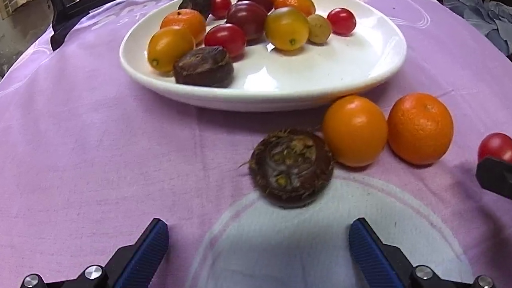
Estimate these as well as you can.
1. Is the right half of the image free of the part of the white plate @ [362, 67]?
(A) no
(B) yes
(A) no
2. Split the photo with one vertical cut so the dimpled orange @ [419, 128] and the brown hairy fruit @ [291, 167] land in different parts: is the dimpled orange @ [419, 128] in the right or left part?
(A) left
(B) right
(B) right
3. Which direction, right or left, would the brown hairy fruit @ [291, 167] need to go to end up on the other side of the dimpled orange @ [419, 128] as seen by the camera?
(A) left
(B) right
(B) right
